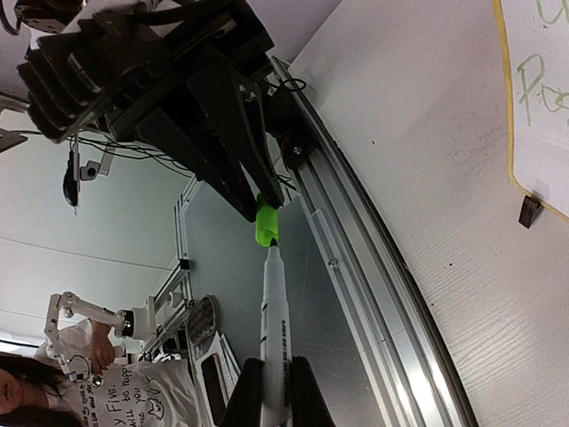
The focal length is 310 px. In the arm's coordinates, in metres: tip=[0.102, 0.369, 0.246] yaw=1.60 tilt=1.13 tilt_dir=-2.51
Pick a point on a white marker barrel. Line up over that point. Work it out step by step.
White marker barrel: pixel (274, 311)
Spot straight below the gripper: (479, 326)
Offset right in the image ≈ -0.003 m
Offset up in the image ≈ 0.020 m
Image right, in the arm's axes = (cos(yaw), sin(yaw)) = (cos(1.60), sin(1.60)) = (-0.029, 1.000)
Image up, in the arm's axes = (-sin(yaw), cos(yaw)) = (-1.000, -0.029)
Move = offset right * image right + offset up * image up = -0.003 * (-0.029, 1.000) + 0.020 * (-1.000, -0.029) = (-0.020, -0.004) m
Target = tip + move = (0.102, 0.369) + (-0.020, -0.004) = (0.082, 0.365) m
Distance to move = sqrt((-0.020)^2 + (-0.004)^2) = 0.02040 m
Already lined up (within 0.02 m)? 0.02040 >= 0.02, so no
